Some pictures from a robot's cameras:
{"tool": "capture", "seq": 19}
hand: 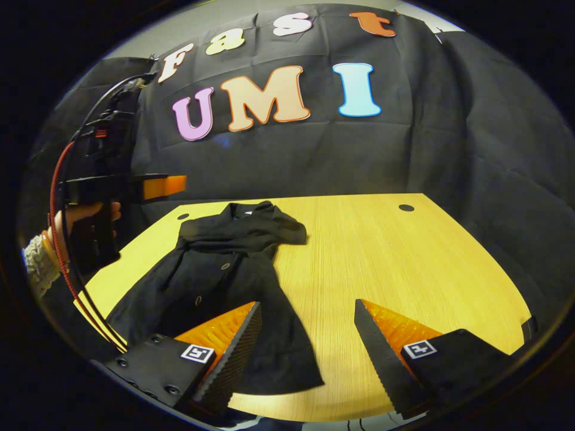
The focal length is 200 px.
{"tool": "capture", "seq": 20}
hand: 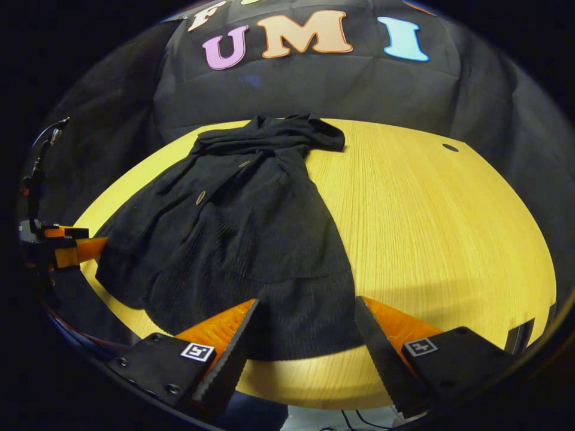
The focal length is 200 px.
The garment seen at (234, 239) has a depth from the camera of 18.2 centimetres.
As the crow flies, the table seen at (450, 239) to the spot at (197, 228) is 26.7 centimetres.
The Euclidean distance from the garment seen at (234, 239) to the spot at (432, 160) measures 42.8 centimetres.
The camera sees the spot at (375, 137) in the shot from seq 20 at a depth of 42.2 centimetres.
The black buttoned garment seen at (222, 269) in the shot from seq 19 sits 33.5 centimetres from the camera.
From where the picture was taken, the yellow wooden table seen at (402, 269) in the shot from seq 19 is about 30.1 centimetres away.
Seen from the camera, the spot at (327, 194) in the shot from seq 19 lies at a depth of 79.9 centimetres.
